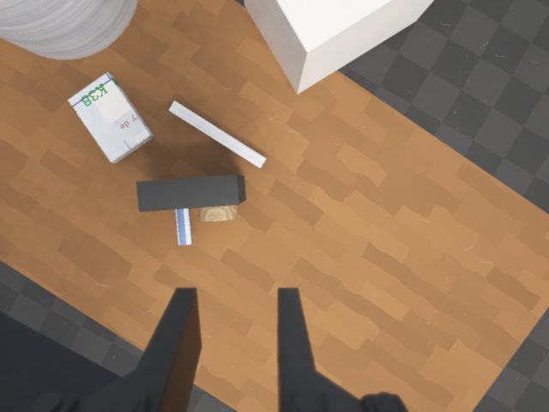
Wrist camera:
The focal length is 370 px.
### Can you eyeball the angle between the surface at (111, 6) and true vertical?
Around 2 degrees.

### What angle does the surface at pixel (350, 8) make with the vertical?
Around 90 degrees.

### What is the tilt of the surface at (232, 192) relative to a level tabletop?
Around 0 degrees.

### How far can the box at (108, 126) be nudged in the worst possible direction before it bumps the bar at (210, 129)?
Around 2 centimeters.

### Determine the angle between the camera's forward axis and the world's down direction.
Around 4 degrees.

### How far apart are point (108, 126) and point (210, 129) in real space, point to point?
Around 8 centimeters.

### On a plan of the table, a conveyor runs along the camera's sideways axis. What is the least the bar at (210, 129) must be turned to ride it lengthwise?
Around 32 degrees.

